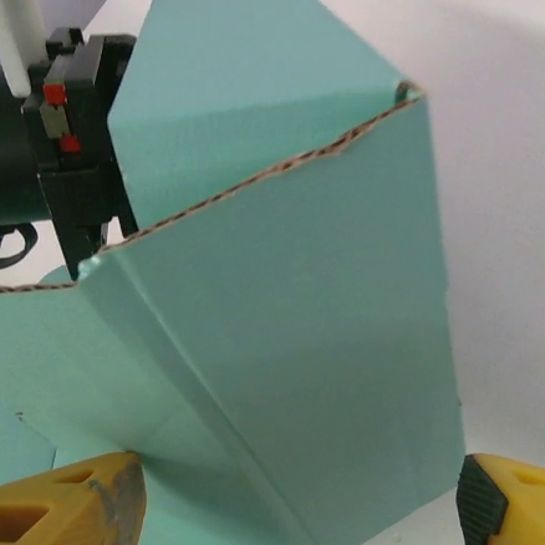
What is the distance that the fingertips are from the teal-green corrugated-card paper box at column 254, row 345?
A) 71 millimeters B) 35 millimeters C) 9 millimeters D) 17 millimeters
B)
